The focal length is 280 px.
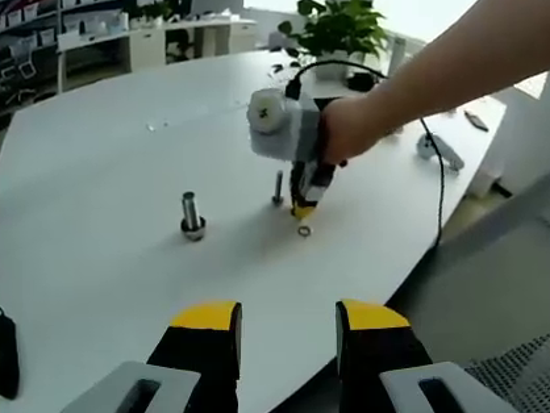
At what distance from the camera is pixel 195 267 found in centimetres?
33.3

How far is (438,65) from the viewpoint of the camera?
19.6 cm

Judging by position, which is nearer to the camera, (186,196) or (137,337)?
(137,337)

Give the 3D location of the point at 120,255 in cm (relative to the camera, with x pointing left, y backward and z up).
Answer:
(20.7, -33.1, -7.0)

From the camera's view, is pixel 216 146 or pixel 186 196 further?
pixel 216 146

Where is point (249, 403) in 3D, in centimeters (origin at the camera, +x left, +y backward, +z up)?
(2.6, -21.9, -19.0)

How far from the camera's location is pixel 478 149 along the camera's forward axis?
2.200 feet

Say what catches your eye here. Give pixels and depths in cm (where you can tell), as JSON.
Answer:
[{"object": "table", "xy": [107, 149], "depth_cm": 51.7}, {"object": "black mouse", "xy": [0, 353]}, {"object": "washer", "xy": [304, 232], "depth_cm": 39.3}, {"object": "potted plant", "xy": [340, 28], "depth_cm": 84.4}]

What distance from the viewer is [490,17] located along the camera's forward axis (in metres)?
0.142

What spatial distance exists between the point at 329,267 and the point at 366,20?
956mm

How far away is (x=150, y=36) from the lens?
2.388 meters

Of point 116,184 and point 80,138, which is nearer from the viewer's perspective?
point 116,184

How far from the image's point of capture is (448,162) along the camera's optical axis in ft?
1.898

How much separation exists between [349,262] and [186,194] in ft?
0.749

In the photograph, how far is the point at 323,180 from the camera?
330 mm

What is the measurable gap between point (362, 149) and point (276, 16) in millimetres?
4113

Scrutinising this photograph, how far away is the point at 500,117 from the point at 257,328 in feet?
4.845

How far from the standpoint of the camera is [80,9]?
3.193 meters
